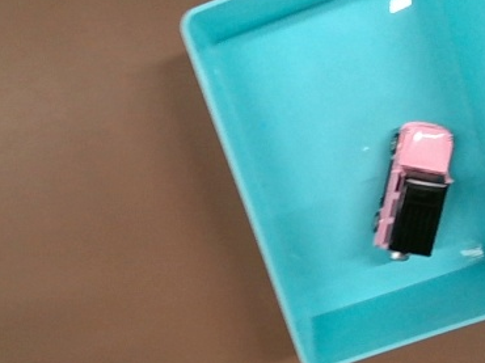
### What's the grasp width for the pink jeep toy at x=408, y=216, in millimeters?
About 53 millimeters across.

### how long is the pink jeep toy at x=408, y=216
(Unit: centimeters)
13 centimeters, roughly.

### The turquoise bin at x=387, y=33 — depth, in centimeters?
48 centimeters, roughly.

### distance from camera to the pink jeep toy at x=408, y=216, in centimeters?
That's 47 centimeters.

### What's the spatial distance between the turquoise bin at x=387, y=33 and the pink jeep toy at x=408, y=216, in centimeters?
The distance is about 18 centimeters.

